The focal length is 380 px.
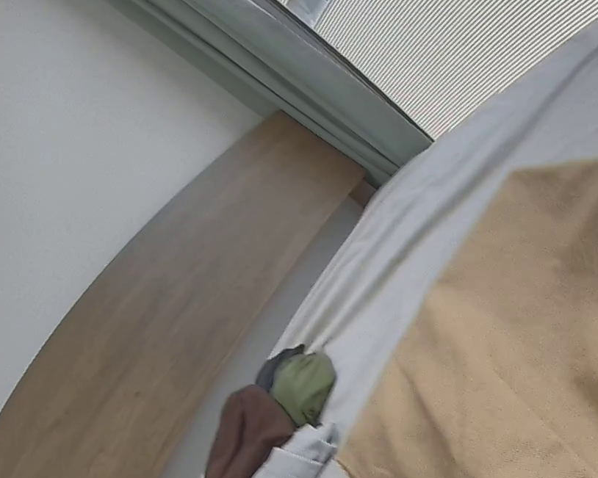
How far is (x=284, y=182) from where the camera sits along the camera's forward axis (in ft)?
4.23

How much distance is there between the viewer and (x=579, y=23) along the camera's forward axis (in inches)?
29.80

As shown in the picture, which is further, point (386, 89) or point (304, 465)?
point (386, 89)

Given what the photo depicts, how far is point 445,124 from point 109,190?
1041 millimetres

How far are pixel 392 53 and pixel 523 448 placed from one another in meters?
1.26

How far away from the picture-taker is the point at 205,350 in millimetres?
972

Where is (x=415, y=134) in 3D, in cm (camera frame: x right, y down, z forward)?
(35.9, -35.0, 121.4)

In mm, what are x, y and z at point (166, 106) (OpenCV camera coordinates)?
(-466, -448, 1357)

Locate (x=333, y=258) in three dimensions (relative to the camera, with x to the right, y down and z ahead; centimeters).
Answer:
(9.7, 5.4, 113.0)

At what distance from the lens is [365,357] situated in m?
0.41

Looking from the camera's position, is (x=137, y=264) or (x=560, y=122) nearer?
(x=560, y=122)

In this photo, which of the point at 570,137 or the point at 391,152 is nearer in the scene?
the point at 570,137

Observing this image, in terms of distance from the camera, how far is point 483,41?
3.151ft

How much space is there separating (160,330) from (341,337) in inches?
23.17

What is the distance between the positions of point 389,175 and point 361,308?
2.880 feet

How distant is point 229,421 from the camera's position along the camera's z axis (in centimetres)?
54.0

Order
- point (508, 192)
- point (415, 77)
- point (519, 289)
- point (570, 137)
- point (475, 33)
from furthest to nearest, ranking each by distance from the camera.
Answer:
point (415, 77)
point (475, 33)
point (570, 137)
point (508, 192)
point (519, 289)

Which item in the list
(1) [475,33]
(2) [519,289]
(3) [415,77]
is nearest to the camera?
(2) [519,289]

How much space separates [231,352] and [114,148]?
2.392 feet

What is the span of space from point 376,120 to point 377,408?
1.15 meters

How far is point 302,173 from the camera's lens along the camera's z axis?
4.350 ft

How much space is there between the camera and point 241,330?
3.361 ft

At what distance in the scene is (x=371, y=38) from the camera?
3.871 ft
